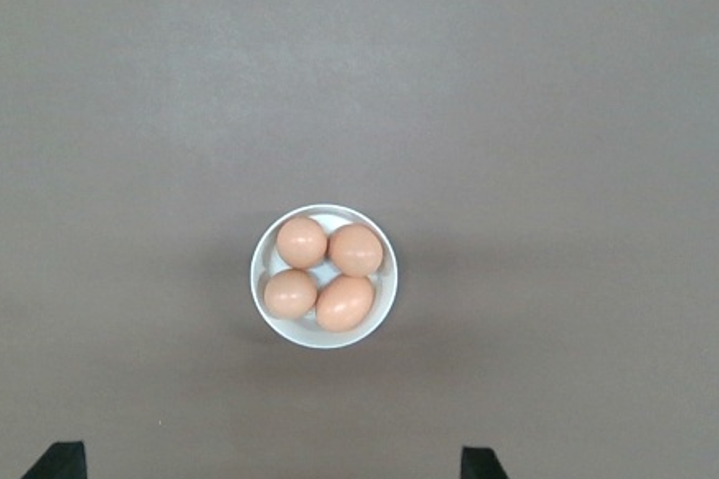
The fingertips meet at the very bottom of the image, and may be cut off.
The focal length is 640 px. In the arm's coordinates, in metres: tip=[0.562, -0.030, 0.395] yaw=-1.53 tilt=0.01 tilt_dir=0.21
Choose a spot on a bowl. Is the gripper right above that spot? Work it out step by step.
Bowl: at (324, 278)
Where the gripper would land: (304, 258)
Gap right in the picture: about 0.016 m
Gap up in the picture: about -0.023 m
Picture right, in the arm's axes = (cos(yaw), sin(yaw)) = (cos(-1.53), sin(-1.53)) = (0.041, -0.999)
Picture up, in the arm's axes = (-sin(yaw), cos(yaw)) = (0.999, 0.041)
Move = gap right * picture right + gap up * picture up = 0.016 * (0.041, -0.999) + (-0.023) * (0.999, 0.041) = (-0.022, -0.017) m
Goal = tip + move = (0.562, -0.030) + (-0.022, -0.017) = (0.540, -0.047) m
Distance to move = sqrt((-0.022)^2 + (-0.017)^2) = 0.028 m
Lined up (within 0.02 m)? 0.028 >= 0.02, so no
